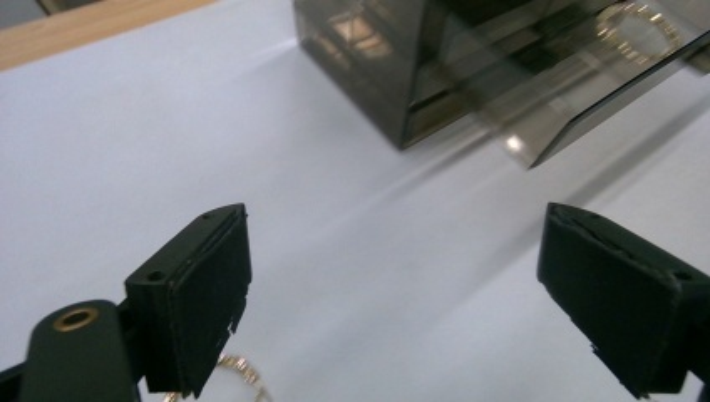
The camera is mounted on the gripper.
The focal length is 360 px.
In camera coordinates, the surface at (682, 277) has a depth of 6 cm.
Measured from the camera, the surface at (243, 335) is 18 cm away.
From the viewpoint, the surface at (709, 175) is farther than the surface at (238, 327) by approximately 5 cm.
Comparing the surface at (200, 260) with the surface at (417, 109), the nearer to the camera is the surface at (200, 260).
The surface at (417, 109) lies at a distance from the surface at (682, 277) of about 16 cm.
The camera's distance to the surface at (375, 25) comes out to 19 cm.
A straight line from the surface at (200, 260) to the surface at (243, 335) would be 13 cm long.
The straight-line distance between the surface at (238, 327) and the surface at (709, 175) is 30 cm.
